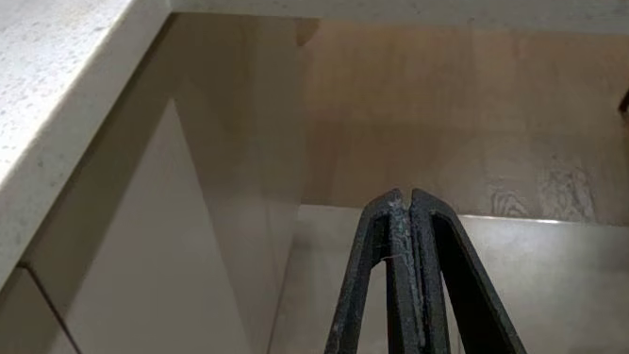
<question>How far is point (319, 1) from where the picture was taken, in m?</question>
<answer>Maybe 0.478 m.</answer>
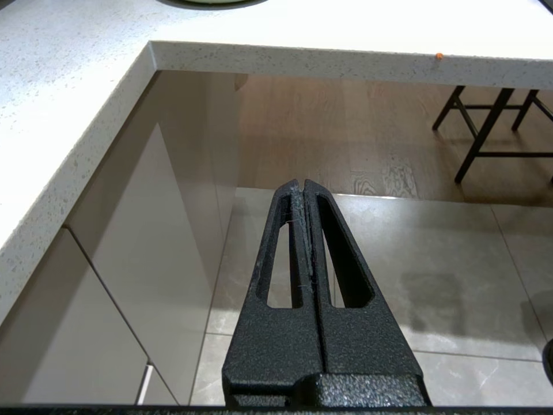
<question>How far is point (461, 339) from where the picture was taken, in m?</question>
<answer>Maybe 1.095 m.</answer>
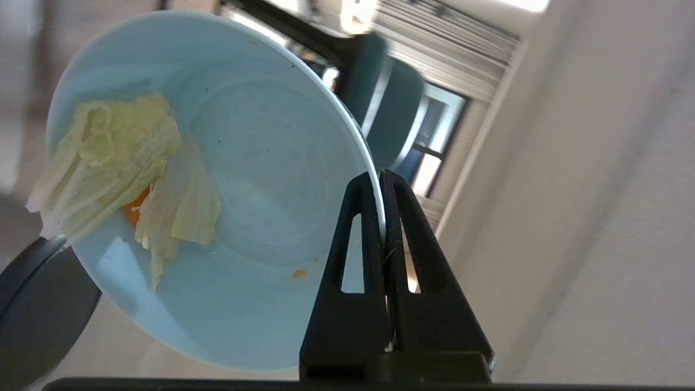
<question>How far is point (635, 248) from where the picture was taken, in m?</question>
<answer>Maybe 0.327 m.</answer>
